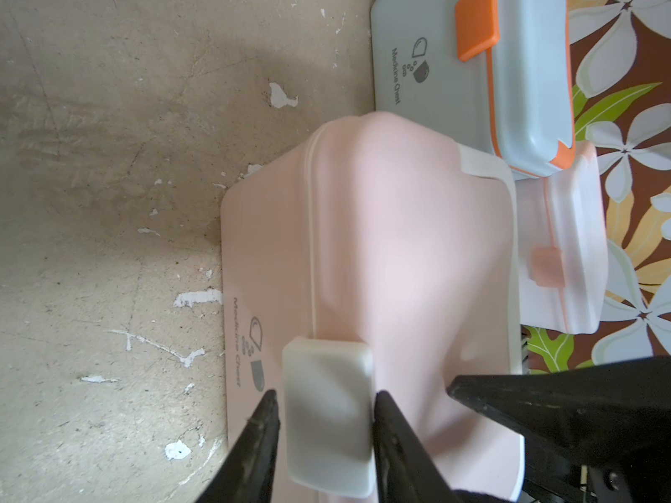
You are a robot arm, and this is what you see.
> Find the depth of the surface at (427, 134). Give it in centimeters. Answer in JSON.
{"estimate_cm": 12.5}
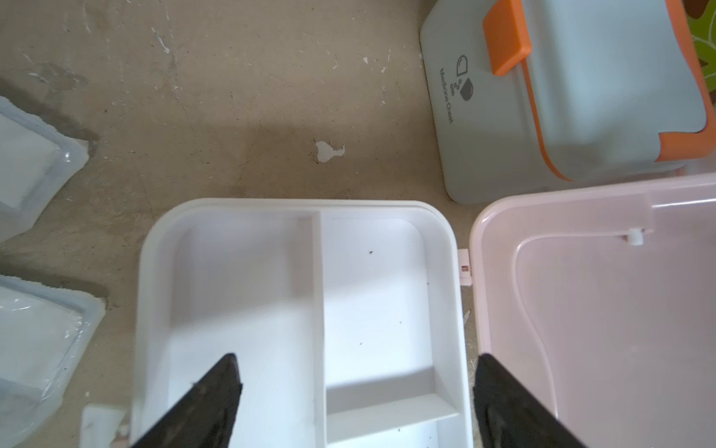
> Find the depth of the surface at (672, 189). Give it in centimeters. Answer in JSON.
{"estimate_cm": 14.1}
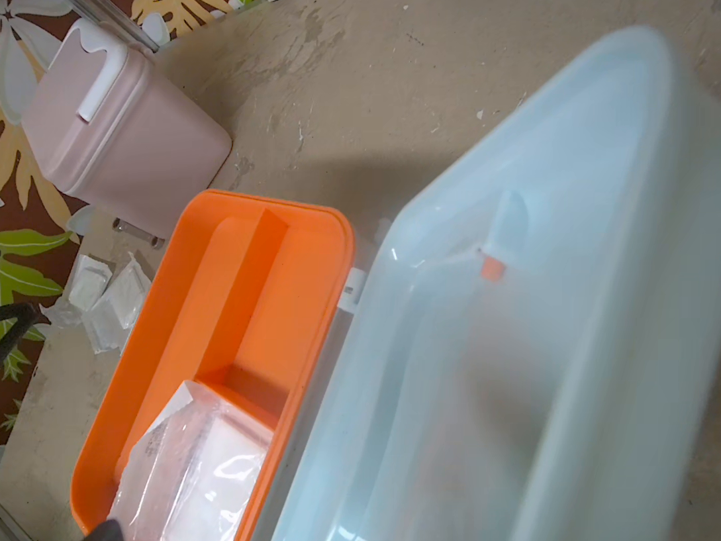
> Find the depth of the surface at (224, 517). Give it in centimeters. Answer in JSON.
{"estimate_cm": 22.6}
